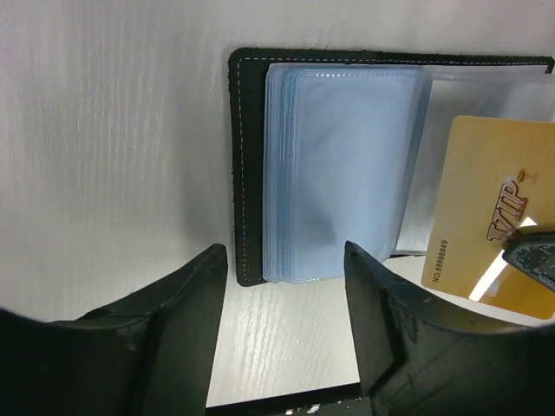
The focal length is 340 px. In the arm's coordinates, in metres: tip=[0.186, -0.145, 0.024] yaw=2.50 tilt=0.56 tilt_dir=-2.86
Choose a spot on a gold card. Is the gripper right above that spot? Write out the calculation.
Gold card: pixel (496, 197)
Going straight down, the gripper lands at: (280, 246)
Gap right in the image ≈ 0.082 m
Gap up in the image ≈ 0.026 m
Image right, in the arm's axes = (cos(yaw), sin(yaw)) = (cos(2.50), sin(2.50)) = (-0.801, 0.598)
Image up, in the arm's axes = (-sin(yaw), cos(yaw)) = (-0.598, -0.801)
Move = gap right × image right + gap up × image up = 0.082 × (-0.801, 0.598) + 0.026 × (-0.598, -0.801) = (-0.081, 0.028) m
Target = tip + move = (0.186, -0.145) + (-0.081, 0.028) = (0.105, -0.117) m
Distance to move = √((-0.081)² + 0.028²) = 0.086 m
Lined up (within 0.02 m)? 0.086 ≥ 0.02, so no
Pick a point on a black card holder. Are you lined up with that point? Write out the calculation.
Black card holder: pixel (249, 62)
Going straight down, the gripper lands at: (280, 246)
Gap right in the image ≈ -0.009 m
Gap up in the image ≈ 0.077 m
Image right, in the arm's axes = (cos(yaw), sin(yaw)) = (cos(2.50), sin(2.50)) = (-0.801, 0.598)
Image up, in the arm's axes = (-sin(yaw), cos(yaw)) = (-0.598, -0.801)
Move = gap right × image right + gap up × image up = -0.009 × (-0.801, 0.598) + 0.077 × (-0.598, -0.801) = (-0.039, -0.067) m
Target = tip + move = (0.186, -0.145) + (-0.039, -0.067) = (0.147, -0.212) m
Distance to move = √((-0.039)² + (-0.067)²) = 0.078 m
Lined up (within 0.02 m)? 0.078 ≥ 0.02, so no
